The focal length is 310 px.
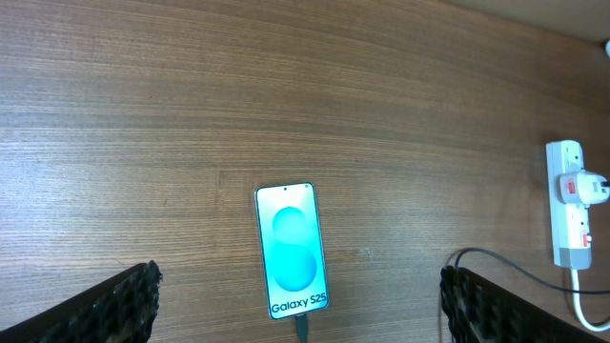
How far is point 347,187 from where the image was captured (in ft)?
1.262

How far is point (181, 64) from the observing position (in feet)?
1.105

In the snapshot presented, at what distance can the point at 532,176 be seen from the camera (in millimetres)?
495

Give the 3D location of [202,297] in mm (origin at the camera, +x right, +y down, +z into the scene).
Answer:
(-106, 129, 317)

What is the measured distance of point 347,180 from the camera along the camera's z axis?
386mm

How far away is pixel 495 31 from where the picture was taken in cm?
50.5

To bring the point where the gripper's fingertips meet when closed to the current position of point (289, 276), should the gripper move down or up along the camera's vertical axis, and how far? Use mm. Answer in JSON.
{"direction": "down", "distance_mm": 81}

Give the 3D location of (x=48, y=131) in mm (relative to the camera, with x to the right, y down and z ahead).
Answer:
(-244, -38, 290)

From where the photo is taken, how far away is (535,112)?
51.5cm

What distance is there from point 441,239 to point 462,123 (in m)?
0.176

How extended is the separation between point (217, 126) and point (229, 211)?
0.094 metres

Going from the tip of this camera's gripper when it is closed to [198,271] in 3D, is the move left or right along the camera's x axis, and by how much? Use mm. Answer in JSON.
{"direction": "left", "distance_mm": 110}

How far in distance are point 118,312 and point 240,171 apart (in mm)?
270

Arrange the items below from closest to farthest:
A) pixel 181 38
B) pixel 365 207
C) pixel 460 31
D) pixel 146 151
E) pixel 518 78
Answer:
1. pixel 146 151
2. pixel 181 38
3. pixel 365 207
4. pixel 460 31
5. pixel 518 78

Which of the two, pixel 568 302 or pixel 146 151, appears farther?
pixel 568 302

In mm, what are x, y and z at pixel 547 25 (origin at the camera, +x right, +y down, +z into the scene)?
(430, -262, 543)

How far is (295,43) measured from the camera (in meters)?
0.385

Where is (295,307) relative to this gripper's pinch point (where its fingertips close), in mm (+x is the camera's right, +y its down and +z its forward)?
(-10, 114, 243)

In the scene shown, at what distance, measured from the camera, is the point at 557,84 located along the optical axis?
0.542 m

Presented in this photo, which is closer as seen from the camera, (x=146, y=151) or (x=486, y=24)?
(x=146, y=151)

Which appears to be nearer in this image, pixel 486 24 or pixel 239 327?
pixel 239 327

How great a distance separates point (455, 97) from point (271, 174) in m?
0.306

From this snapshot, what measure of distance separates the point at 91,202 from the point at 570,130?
72.4 cm

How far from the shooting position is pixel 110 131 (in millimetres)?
307

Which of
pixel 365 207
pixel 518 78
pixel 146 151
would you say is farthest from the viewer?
pixel 518 78

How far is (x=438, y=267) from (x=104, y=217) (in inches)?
15.84

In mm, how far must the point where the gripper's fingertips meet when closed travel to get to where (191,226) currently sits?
256
